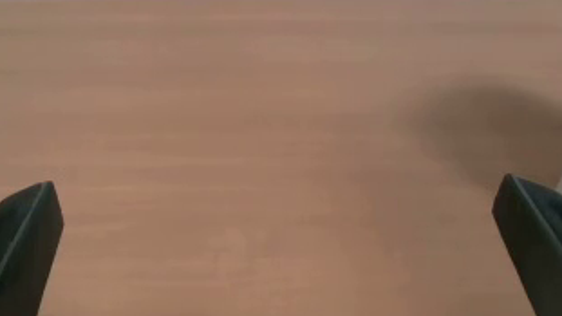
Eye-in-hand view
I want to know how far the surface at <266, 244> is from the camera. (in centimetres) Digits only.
43.5
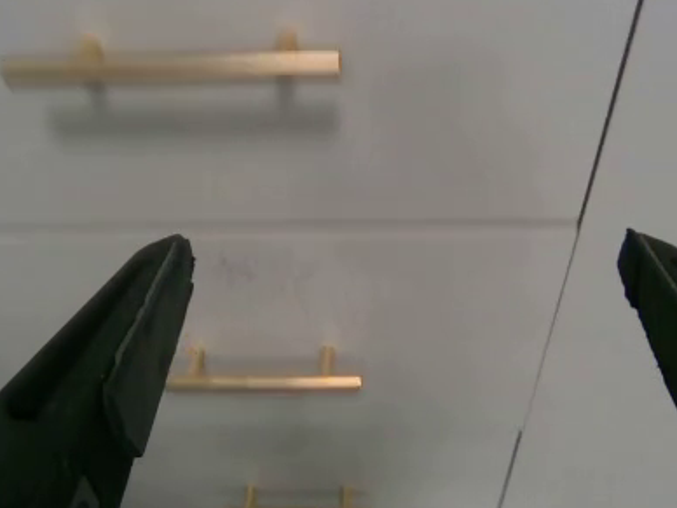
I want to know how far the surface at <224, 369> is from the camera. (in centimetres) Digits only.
46.2
